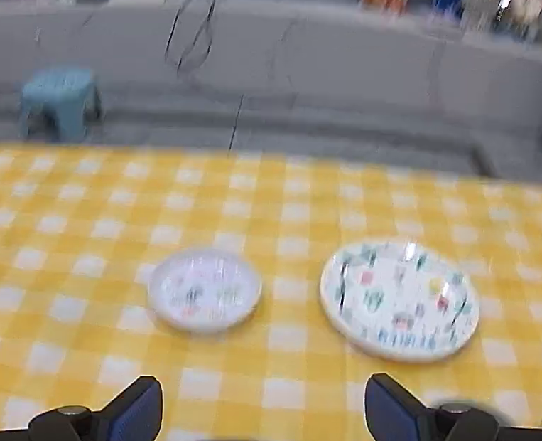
- the surface at <364, 439> depth value: 35.8 centimetres
- the surface at <341, 25> vs the surface at <56, 388> farther: the surface at <341, 25>
- the surface at <417, 77> camera depth: 174.0 centimetres
